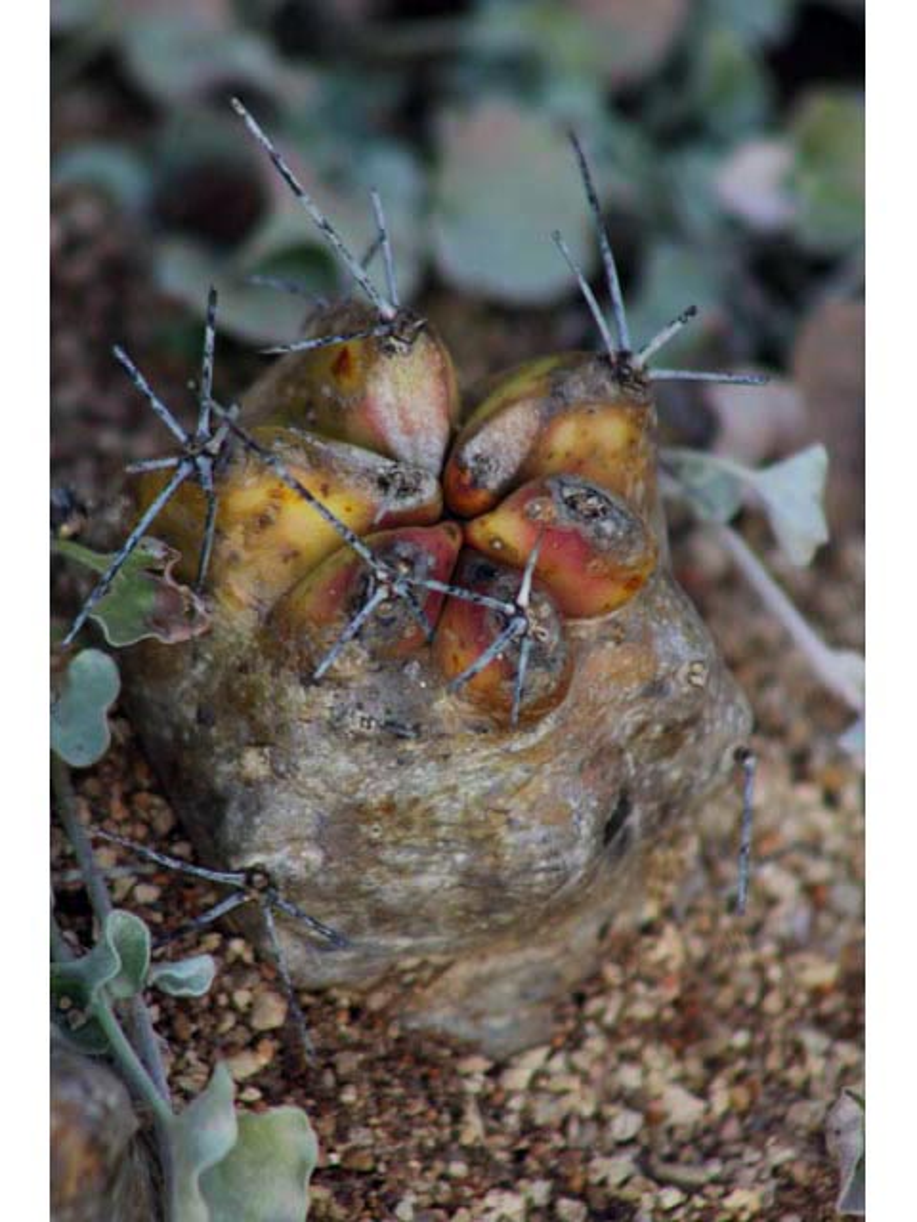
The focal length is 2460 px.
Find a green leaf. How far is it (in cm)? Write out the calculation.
Pixel: (507, 205)
Edge pixels: (490, 98), (524, 304)
Span in pixels = sqrt((524 - 490)^2 + (304 - 98)^2) = 209 px
Actual span: about 2.5 cm
Depth = focal length * actual span / span in pixels = 2460 * 2.5 / 209 = 29.4 cm
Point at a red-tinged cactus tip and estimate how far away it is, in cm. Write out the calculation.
Pixel: (572, 543)
Edge pixels: (476, 518), (648, 573)
Span in pixels = sqrt((648 - 476)^2 + (573 - 518)^2) = 181 px
Actual span: about 1.5 cm
Depth = focal length * actual span / span in pixels = 2460 * 1.5 / 181 = 20.4 cm
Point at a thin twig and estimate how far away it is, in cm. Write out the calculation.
Pixel: (102, 911)
Edge pixels: (52, 755), (167, 1167)
Span in pixels = sqrt((167 - 52)^2 + (1167 - 755)^2) = 428 px
Actual span: about 3.6 cm
Depth = focal length * actual span / span in pixels = 2460 * 3.6 / 428 = 20.7 cm
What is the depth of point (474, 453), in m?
0.206
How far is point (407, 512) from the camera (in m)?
0.202
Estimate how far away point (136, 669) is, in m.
0.214
